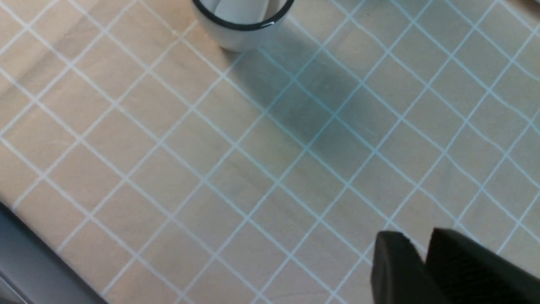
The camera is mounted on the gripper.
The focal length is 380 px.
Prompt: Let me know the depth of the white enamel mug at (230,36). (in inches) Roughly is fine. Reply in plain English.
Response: Roughly 11 in.

